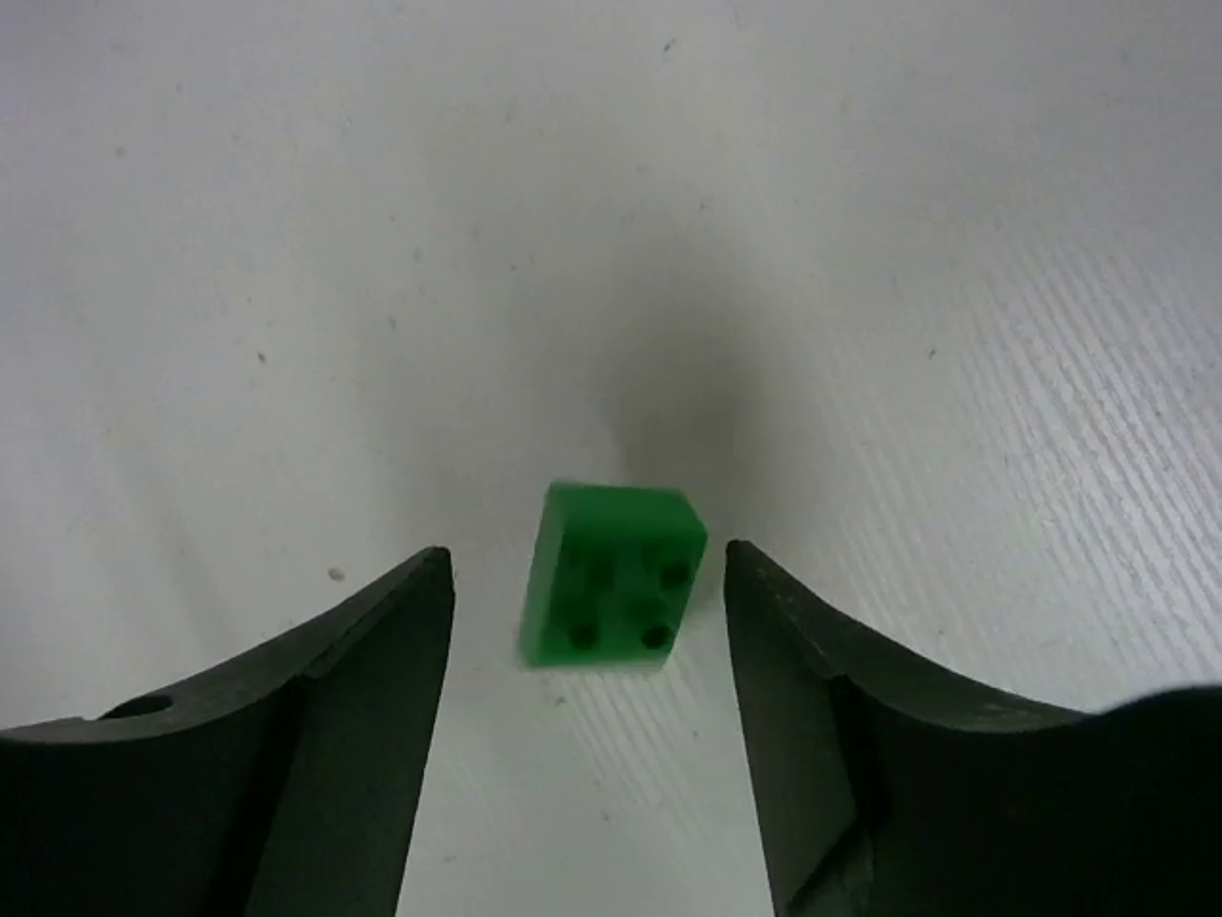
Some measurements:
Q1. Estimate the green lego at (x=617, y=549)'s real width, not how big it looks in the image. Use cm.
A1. 3.5 cm

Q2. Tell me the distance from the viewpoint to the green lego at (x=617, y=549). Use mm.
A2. 157 mm

